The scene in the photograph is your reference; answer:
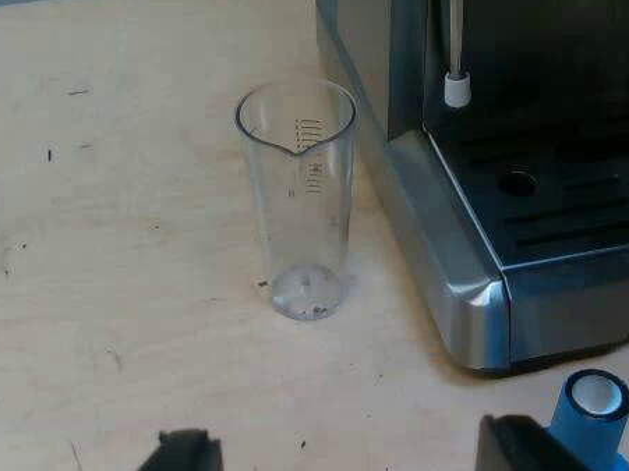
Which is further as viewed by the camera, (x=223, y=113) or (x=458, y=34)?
(x=223, y=113)

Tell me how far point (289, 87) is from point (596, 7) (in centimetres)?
16.3

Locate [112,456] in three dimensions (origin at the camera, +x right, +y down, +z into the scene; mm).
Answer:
(-91, 99, 376)

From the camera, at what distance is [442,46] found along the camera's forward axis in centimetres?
42.2

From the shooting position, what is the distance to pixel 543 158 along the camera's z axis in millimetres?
431

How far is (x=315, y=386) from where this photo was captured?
0.400 metres

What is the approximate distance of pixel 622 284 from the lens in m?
0.376

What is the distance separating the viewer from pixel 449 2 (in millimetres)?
401

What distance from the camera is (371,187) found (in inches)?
19.95

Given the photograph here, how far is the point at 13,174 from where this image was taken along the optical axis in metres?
0.529

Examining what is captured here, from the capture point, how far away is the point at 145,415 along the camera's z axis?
15.41 inches

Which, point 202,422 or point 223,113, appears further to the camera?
point 223,113

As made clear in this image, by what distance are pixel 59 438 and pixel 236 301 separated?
112mm

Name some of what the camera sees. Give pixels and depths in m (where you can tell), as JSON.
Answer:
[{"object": "blue tamper", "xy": [593, 421], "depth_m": 0.300}, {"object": "empty clear measuring glass", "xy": [297, 198]}, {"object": "espresso machine", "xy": [568, 149], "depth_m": 0.436}]

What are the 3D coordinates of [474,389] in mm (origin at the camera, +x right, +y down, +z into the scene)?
(76, 73, 395)

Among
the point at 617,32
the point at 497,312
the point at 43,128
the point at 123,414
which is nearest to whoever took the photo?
the point at 497,312

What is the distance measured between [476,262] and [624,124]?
134 mm

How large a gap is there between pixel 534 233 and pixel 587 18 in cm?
12.0
